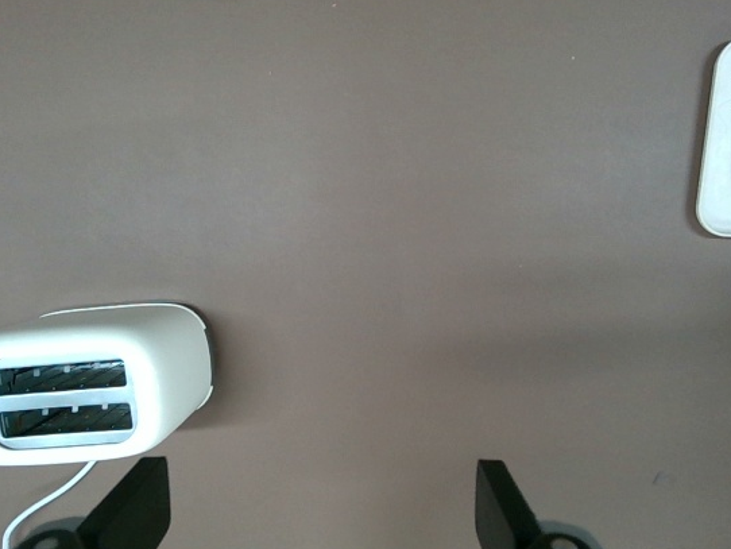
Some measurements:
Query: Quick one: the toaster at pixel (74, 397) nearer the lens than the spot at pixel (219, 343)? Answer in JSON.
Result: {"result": true}
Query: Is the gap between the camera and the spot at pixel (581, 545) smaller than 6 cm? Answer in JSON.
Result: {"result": false}
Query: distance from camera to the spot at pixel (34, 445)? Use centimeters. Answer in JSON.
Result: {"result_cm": 49.3}
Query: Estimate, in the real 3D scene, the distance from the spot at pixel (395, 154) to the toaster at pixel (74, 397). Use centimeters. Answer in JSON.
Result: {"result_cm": 42.8}
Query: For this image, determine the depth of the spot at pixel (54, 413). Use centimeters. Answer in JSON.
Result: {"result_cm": 51.3}
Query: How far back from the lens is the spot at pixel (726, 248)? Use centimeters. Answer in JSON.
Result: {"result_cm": 62.0}
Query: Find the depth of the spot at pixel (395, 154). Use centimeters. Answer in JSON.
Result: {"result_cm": 61.7}
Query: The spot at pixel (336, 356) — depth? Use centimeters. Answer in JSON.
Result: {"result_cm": 63.4}
